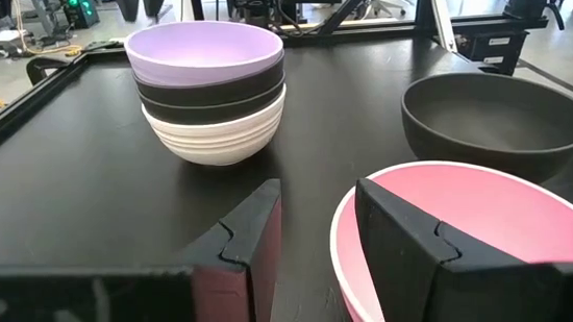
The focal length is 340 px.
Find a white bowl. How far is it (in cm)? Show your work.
Pixel: (214, 131)
Edges: (160, 138), (279, 123)
Apparent size = sqrt((279 - 160)**2 + (138 - 123)**2) = 120 px
True size ~ 11.4 cm
Depth = focal length * true size / apparent size = 340 * 11.4 / 120 = 32.3 cm
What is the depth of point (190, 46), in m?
0.38
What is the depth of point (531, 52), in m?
3.00
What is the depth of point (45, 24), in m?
3.82
